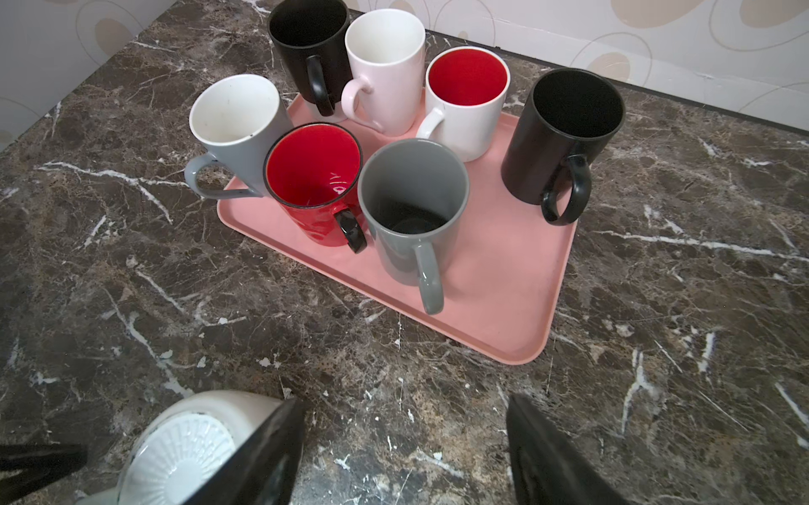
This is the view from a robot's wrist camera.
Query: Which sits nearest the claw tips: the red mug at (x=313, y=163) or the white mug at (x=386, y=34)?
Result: the red mug
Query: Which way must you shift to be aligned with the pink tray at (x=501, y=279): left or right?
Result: right
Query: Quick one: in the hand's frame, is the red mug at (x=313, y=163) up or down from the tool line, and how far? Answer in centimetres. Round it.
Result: 3 centimetres up
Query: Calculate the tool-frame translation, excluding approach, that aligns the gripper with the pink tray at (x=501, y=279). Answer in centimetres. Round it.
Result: 10 centimetres right and 7 centimetres down
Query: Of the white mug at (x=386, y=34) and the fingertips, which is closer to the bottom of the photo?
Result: the fingertips
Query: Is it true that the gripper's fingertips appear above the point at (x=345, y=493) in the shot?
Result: yes
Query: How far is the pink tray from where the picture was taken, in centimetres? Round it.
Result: 29 centimetres
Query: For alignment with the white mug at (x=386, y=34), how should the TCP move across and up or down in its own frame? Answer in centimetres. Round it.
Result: 2 centimetres left and 15 centimetres up
